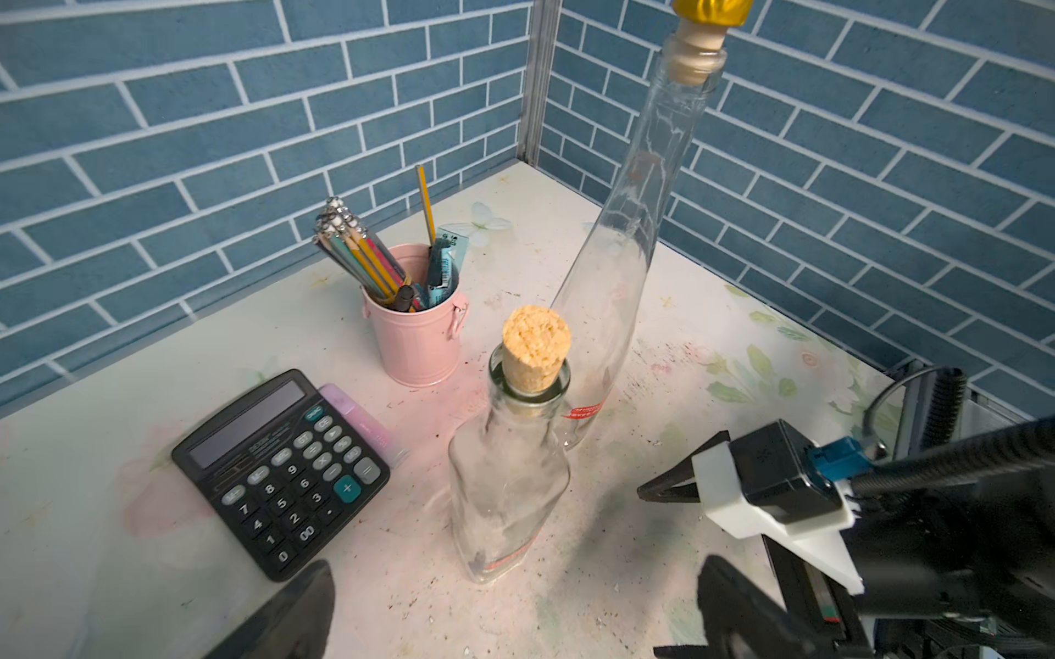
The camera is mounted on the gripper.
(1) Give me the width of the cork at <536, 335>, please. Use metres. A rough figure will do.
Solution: approximately 0.02 m
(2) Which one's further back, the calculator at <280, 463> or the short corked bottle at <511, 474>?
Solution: the calculator
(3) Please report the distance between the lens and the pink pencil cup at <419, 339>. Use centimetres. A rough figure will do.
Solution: approximately 36 cm
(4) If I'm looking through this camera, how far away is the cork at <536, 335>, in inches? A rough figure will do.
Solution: approximately 5 in
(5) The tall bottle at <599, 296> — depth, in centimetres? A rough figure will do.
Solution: approximately 24 cm
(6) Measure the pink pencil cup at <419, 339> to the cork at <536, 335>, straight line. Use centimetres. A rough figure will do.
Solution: approximately 27 cm
